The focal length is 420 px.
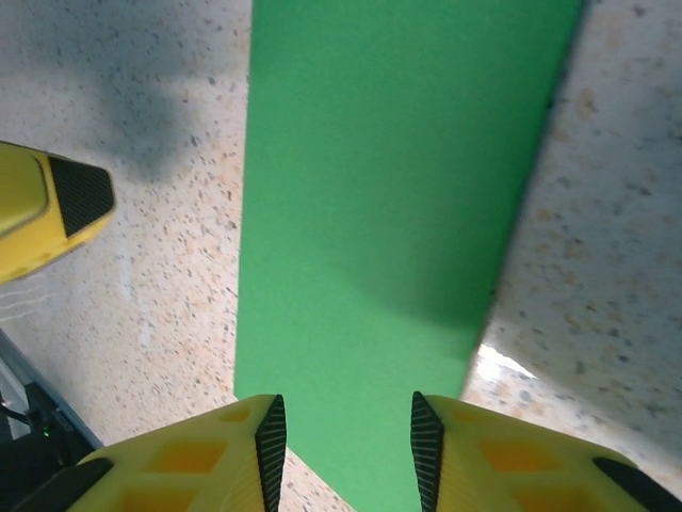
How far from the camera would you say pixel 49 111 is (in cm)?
26.1

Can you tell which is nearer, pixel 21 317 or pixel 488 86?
pixel 488 86

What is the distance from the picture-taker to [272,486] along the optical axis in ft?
0.27

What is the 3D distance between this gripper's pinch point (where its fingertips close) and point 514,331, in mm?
45

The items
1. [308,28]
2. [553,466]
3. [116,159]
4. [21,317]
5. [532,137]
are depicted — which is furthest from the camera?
[21,317]

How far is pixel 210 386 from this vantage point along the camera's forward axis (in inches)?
8.12

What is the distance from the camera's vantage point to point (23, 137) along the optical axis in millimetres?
304

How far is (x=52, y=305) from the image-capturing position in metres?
0.36

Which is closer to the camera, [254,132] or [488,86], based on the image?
[488,86]

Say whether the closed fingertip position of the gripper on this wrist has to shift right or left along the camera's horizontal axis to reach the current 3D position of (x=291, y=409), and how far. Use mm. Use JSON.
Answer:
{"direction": "left", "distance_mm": 22}

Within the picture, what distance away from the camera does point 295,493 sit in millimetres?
179

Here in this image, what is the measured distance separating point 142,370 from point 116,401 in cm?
7.0

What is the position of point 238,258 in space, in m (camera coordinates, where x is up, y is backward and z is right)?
(0.001, -0.167, -0.042)

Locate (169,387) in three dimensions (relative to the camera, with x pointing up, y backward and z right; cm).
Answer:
(-7.3, -23.7, -9.9)

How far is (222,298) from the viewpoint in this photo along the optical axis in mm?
181

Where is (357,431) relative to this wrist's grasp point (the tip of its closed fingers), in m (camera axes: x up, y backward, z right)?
(-0.025, -0.052, 0.004)

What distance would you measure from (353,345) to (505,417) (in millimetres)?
67

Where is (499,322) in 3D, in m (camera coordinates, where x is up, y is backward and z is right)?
(-0.016, -0.104, 0.039)

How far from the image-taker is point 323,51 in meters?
0.12

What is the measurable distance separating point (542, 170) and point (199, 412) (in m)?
0.20

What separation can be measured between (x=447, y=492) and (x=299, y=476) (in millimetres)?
126

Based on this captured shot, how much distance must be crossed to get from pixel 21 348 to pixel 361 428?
503 mm

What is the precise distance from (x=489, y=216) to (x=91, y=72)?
0.22 meters

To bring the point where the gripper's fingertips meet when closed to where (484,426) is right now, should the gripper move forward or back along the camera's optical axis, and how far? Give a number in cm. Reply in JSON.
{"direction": "back", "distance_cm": 2.0}

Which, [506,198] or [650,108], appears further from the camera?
[506,198]

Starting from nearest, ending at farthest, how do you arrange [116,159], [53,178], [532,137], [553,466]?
1. [553,466]
2. [532,137]
3. [53,178]
4. [116,159]

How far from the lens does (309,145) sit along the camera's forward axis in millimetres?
130
